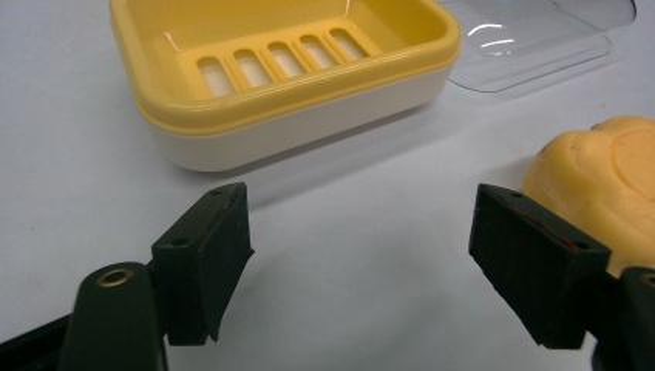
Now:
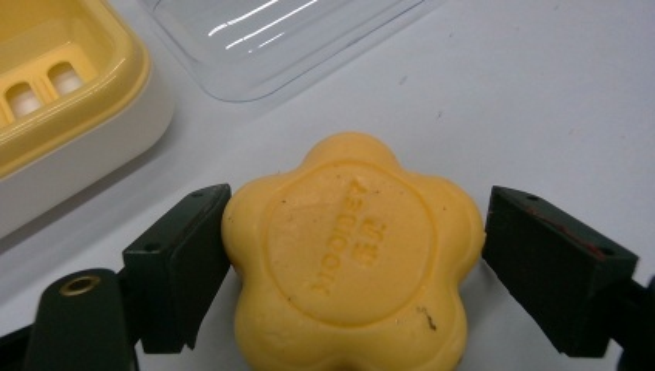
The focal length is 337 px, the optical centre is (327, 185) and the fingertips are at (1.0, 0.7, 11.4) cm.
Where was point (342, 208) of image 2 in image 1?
out of view
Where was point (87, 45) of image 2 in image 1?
[363, 21]
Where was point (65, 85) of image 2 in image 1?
[341, 45]
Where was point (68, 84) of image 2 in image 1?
[343, 45]
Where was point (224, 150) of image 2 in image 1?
[474, 120]
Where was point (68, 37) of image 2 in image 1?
[345, 13]
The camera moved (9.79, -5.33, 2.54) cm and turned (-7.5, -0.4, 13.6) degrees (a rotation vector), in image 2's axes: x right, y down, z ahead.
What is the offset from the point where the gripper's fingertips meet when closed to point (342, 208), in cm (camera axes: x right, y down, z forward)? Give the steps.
Match in image 1: out of view, so can't triangulate
Depth by eye ≈ 7.6 cm
Right of the camera = (x - centre x) * depth / focal length = (342 - 327) * 7.6 / 337 = 0.3 cm
Down from the camera = (y - centre y) * depth / focal length = (208 - 185) * 7.6 / 337 = 0.5 cm
From the fingertips = (right, down, depth) - fingertips = (0.3, 0.5, 7.6) - (1.0, 0.7, 11.4) = (-0.7, -0.2, -3.8) cm
Between the fingers? maybe
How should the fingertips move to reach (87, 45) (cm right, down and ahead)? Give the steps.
Match in image 1: (363, 21)
Lens distortion: small
With the camera's turn undone = (363, 21) rotated by (7.5, 0.4, -13.6) degrees = (320, -42)
Disparity in x = 320 - 87 = 233 px
Pixels from centre = 320 - 327 = -7 px
Depth = (focal length * move right - pixels from centre * move ahead) / disparity = (337 * 9.79 - (-7) * 2.54) / 233 = (3299.23 - (-17.78)) / 233 = 3317.01 / 233 = 14.2 cm
Right of the camera ≈ -10.3 cm
Down from the camera ≈ -6.0 cm
From the fingertips = (right, down, depth) - fingertips = (-10.3, -6.0, 14.2) - (1.0, 0.7, 11.4) = (-11.3, -6.7, 2.8) cm
Between the fingers? no
